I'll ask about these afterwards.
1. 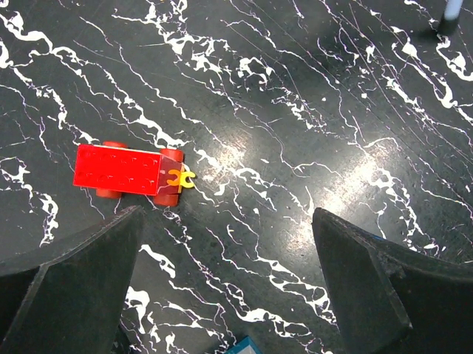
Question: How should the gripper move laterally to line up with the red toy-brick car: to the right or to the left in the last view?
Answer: Left.

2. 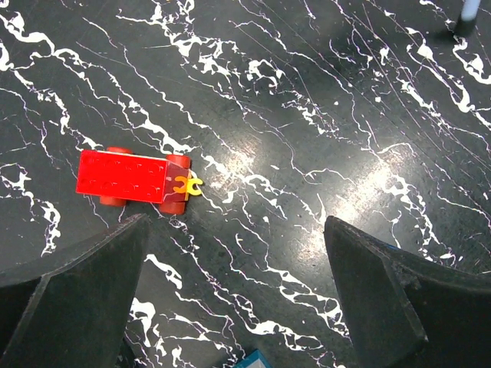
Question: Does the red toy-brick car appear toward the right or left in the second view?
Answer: Left.

